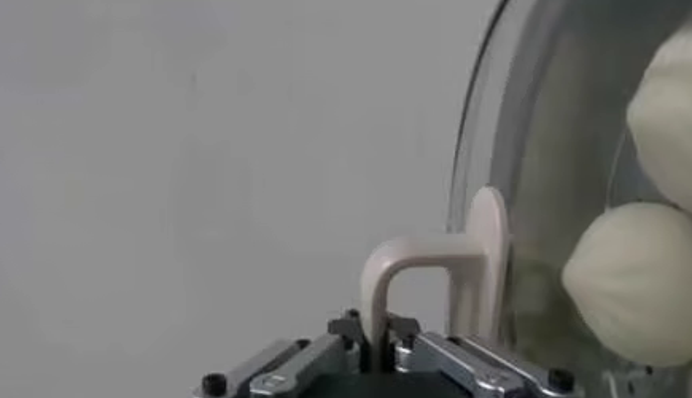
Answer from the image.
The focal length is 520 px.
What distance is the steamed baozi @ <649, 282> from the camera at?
~22.7 centimetres
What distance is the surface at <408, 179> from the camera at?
~50.7 centimetres
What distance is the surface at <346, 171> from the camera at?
~50.6 centimetres
